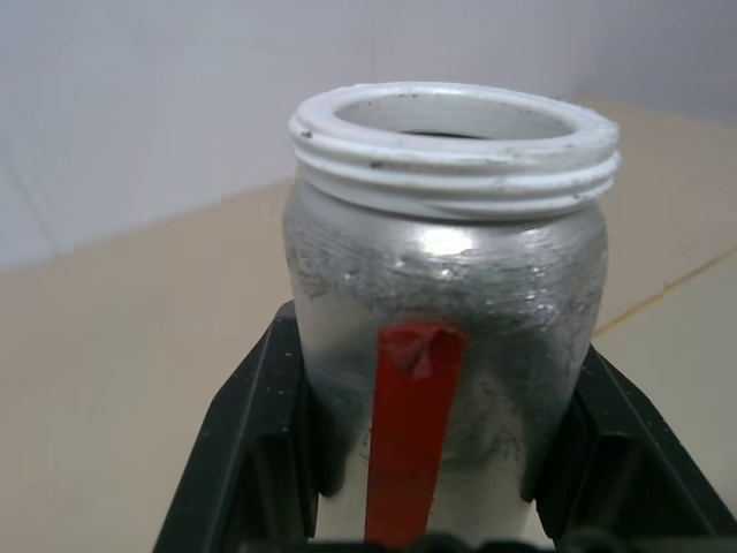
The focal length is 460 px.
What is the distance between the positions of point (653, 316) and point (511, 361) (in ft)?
0.945

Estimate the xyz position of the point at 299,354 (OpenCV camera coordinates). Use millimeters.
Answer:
(-11, 12, 69)

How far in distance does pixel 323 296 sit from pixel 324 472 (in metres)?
0.031

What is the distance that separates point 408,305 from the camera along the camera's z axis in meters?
0.054

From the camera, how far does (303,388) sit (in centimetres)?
6.5

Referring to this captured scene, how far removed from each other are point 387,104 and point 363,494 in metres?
0.059

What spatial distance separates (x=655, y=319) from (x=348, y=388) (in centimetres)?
29.3

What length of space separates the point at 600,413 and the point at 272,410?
4.5cm

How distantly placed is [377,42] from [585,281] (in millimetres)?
561

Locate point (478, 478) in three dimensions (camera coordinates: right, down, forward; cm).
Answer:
(1.5, 2.8, 6.3)

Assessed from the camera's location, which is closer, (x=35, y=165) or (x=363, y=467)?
(x=363, y=467)

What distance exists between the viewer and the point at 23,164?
40.9cm

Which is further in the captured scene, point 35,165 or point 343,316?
point 35,165

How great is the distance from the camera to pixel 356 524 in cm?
7.1

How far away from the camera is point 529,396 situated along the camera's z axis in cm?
5.8

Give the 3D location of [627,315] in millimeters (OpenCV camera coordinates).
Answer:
(167, 24, 293)

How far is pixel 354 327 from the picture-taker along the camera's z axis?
0.057 meters

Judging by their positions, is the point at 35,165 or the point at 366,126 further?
the point at 35,165

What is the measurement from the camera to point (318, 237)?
0.057 meters

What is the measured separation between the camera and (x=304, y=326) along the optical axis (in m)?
0.062

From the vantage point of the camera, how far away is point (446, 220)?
53 mm
